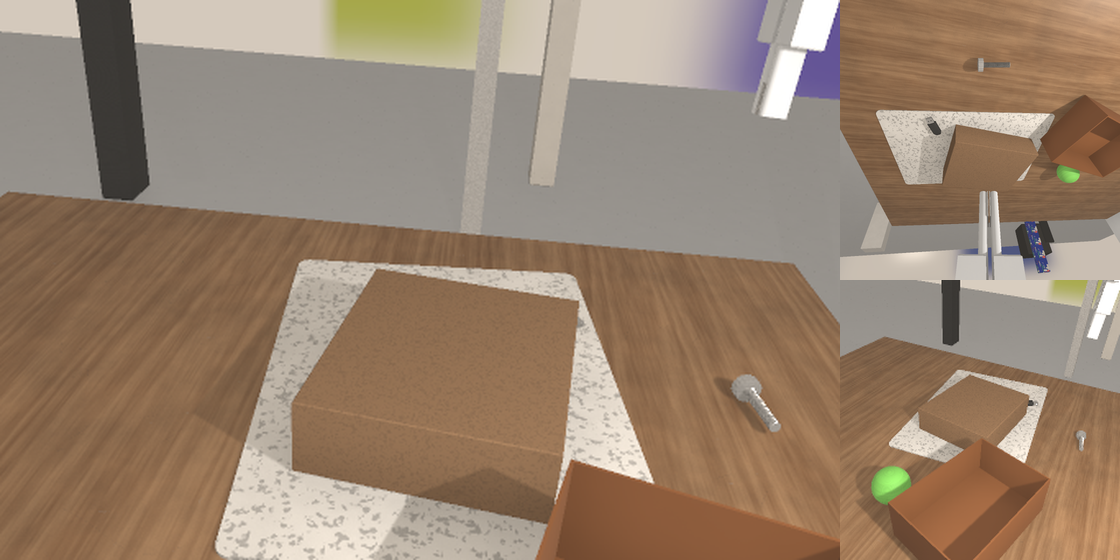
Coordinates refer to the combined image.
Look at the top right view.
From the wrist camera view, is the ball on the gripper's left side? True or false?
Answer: false
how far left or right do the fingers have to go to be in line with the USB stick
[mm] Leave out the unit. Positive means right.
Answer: -102
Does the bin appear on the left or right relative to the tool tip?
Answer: right
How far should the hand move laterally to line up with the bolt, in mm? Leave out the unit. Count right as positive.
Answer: 5
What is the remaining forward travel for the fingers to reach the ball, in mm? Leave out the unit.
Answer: 207
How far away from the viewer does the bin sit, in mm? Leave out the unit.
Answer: 418
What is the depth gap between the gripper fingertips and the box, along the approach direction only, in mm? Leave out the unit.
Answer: 165
